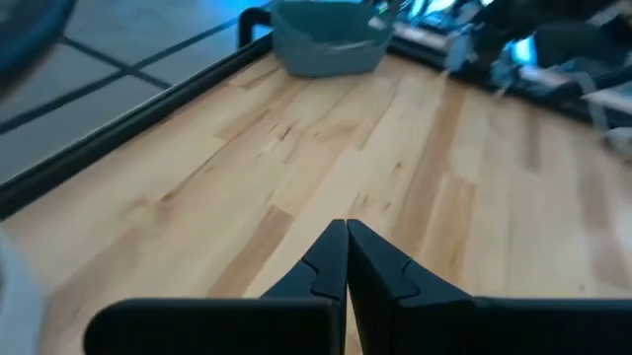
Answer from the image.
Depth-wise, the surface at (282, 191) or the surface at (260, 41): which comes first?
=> The surface at (282, 191) is closest.
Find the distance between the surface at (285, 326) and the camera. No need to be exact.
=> The camera is 4 centimeters from the surface at (285, 326).
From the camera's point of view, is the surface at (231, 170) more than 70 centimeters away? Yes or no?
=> no
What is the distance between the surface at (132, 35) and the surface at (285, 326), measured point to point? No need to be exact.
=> Just about 284 centimeters.
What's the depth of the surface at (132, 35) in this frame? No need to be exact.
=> 230 centimeters or so.
